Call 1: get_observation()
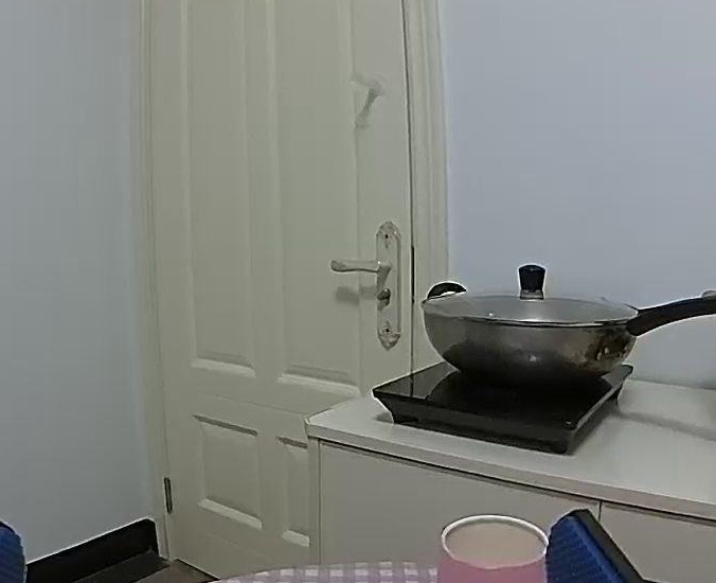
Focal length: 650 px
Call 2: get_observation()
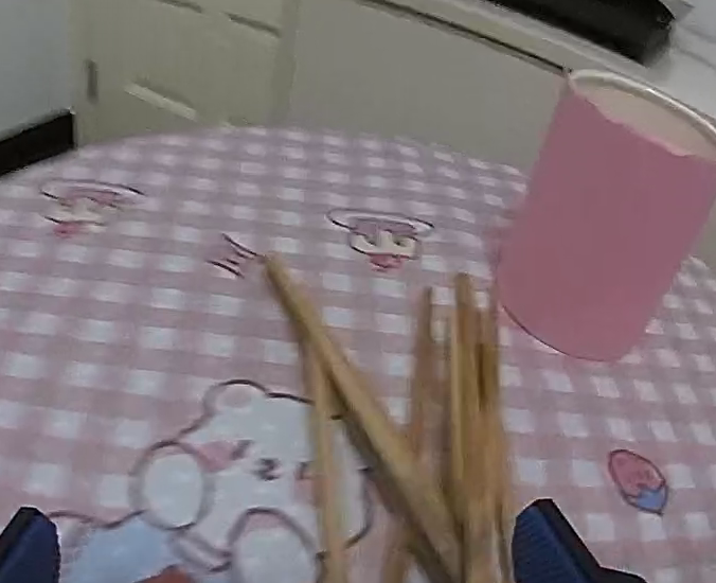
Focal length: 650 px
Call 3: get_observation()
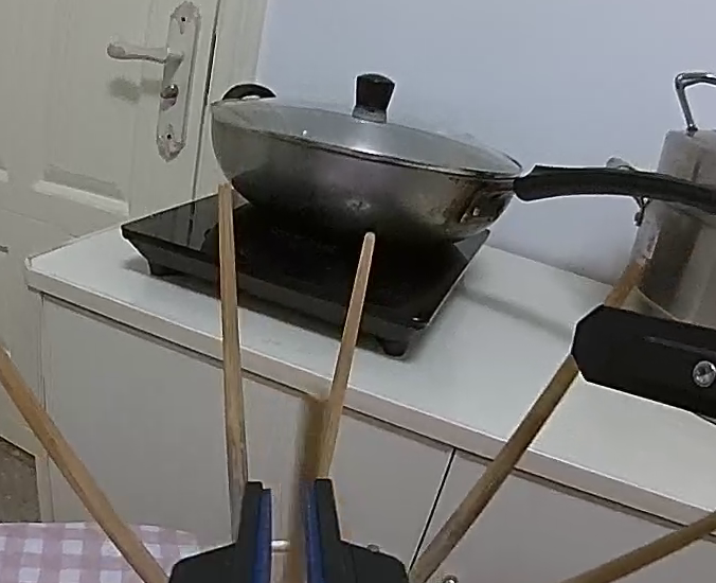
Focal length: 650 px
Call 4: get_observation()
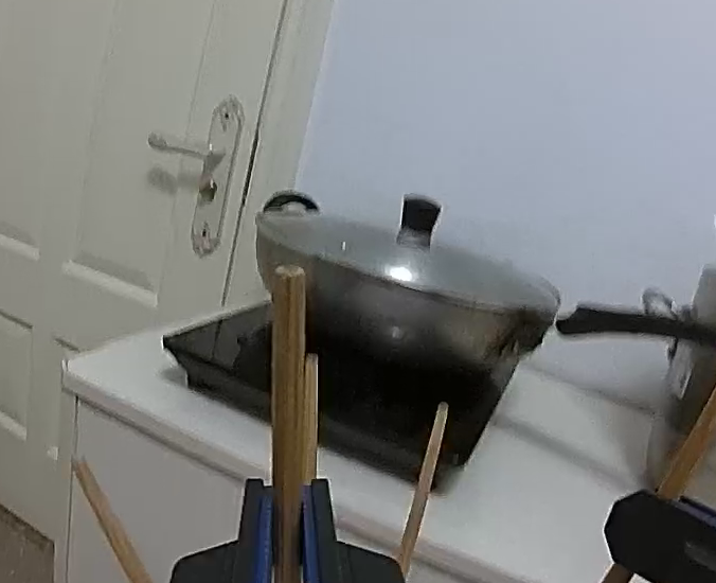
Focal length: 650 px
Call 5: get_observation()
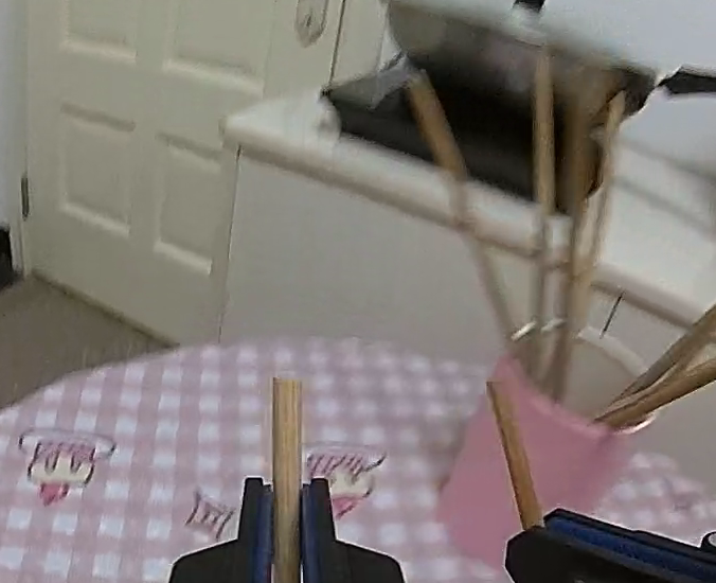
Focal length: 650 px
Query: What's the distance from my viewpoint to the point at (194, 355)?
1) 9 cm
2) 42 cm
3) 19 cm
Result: 2) 42 cm
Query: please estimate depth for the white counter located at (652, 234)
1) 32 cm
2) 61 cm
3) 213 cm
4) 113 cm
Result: 2) 61 cm
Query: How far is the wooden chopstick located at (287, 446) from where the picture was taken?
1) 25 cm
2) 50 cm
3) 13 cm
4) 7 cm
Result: 3) 13 cm
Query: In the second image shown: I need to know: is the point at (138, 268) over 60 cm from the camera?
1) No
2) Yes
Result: 1) No
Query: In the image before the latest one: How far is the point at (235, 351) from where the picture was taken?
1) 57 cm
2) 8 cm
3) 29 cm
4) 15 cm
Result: 1) 57 cm
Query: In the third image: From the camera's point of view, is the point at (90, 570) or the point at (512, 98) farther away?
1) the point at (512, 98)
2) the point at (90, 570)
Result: 1) the point at (512, 98)
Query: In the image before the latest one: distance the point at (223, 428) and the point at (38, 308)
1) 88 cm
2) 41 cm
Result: 1) 88 cm
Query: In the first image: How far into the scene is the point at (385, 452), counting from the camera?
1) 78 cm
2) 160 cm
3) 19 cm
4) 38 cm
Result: 1) 78 cm
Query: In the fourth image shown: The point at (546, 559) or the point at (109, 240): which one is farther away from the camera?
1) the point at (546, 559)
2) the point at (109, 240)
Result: 2) the point at (109, 240)
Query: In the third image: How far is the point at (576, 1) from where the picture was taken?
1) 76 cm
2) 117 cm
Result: 1) 76 cm
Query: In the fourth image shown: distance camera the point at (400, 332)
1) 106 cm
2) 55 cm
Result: 2) 55 cm
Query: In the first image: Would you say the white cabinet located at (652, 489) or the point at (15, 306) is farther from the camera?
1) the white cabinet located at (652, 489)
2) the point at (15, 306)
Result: 2) the point at (15, 306)
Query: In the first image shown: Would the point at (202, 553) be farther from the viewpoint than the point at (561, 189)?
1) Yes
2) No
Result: 1) Yes
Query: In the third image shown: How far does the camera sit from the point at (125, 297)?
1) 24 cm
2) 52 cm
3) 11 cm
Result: 2) 52 cm
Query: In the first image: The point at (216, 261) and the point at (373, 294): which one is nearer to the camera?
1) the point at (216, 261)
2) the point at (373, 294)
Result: 2) the point at (373, 294)
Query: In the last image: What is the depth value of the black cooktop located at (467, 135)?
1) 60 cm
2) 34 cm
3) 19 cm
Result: 1) 60 cm
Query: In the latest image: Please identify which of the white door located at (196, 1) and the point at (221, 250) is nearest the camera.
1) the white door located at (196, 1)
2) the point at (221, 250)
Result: 2) the point at (221, 250)
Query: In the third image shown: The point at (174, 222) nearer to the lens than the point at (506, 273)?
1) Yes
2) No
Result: 1) Yes
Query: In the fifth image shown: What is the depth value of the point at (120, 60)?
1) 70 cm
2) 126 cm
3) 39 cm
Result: 2) 126 cm
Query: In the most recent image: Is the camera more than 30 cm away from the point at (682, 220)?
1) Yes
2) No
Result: 1) Yes
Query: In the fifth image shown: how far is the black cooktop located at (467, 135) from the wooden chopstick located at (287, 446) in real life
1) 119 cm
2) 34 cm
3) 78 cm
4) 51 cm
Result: 4) 51 cm
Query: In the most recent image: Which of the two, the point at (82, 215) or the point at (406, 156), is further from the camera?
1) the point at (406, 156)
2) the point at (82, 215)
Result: 2) the point at (82, 215)
